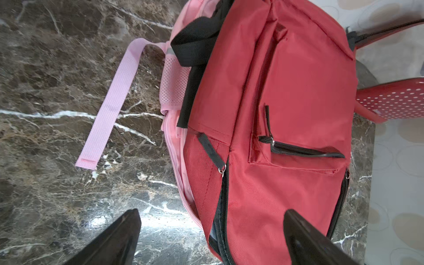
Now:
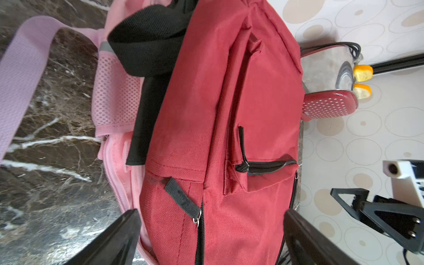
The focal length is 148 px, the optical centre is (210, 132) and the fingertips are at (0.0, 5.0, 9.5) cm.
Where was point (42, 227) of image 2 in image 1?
[128, 168]
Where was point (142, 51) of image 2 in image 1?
[190, 48]
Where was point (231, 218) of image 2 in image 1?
[257, 188]
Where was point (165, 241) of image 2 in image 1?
[198, 179]
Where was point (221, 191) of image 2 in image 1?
[246, 158]
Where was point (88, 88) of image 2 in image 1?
[158, 82]
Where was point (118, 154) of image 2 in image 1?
[173, 126]
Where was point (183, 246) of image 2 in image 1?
[210, 187]
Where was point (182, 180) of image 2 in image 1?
[212, 139]
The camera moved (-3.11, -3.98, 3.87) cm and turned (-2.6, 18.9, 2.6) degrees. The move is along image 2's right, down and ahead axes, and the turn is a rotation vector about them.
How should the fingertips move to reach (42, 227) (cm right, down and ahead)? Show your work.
Same point in image 1: (128, 168)
Lens distortion: small
Without the rotation = (128, 168) rotated by (2.6, -18.9, -2.6) degrees = (51, 177)
Shift in y = 177 - 227 = -50 px
Pixels from centre = 177 - 132 = 45 px
Depth = (focal length * move down - pixels from centre * move ahead) / shift = (148 * (-3.98) - 45 * 3.87) / (-50) = (-589.04 - 174.15) / (-50) = -763.19 / (-50) = 15.3 cm
Right of the camera: about -17.5 cm
Down from the camera: about 9.3 cm
Offset = (right, down, depth) - fingertips = (-17.5, 9.3, 15.3) - (0.0, 5.0, 9.5) = (-17.5, 4.3, 5.8) cm
Is that point where the fingertips would close? no
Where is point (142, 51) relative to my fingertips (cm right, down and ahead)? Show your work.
Same point in image 1: (190, 48)
Lens distortion: small, but non-square pixels can throw off triangulation
Depth: about 12.2 cm
Right of the camera: about -5.6 cm
Down from the camera: about -6.2 cm
Offset = (right, down, depth) - fingertips = (-5.6, -6.2, 12.2) - (0.0, 5.0, 9.5) = (-5.6, -11.2, 2.7) cm
Is that point where the fingertips would close? no
